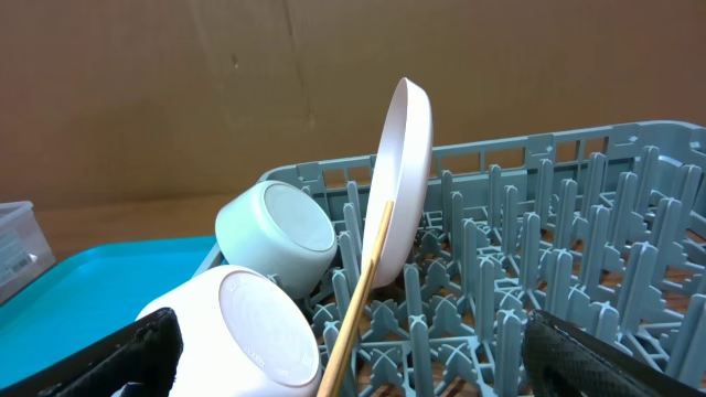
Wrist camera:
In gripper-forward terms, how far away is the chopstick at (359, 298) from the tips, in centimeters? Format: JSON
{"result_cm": 10.3}

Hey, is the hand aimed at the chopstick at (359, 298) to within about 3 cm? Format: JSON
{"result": false}

